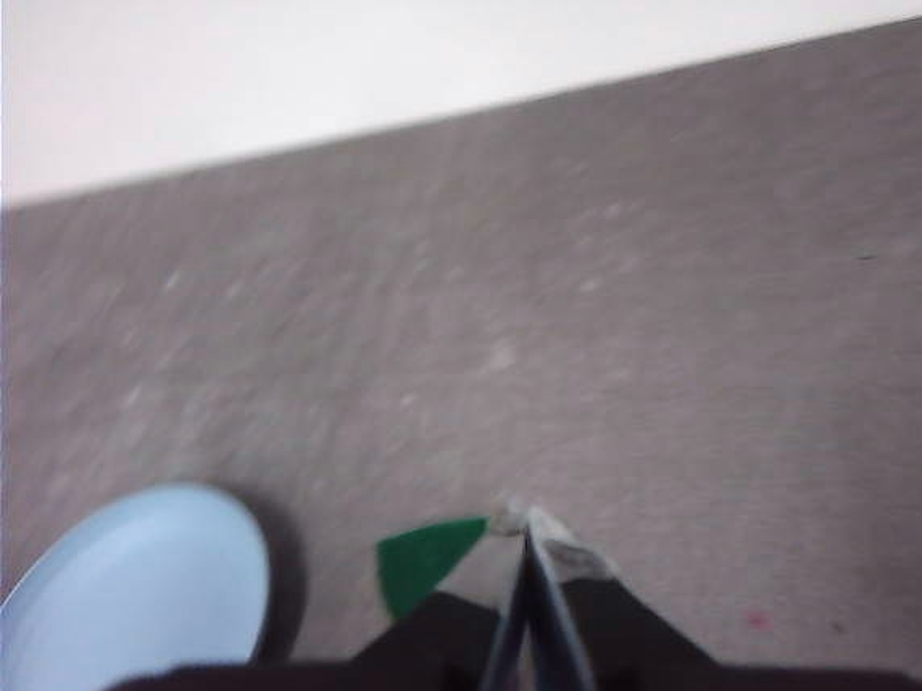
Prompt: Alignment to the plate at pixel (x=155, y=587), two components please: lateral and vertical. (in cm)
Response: 23.5 cm left / 21.4 cm down.

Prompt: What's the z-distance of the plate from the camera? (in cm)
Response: 46.2 cm.

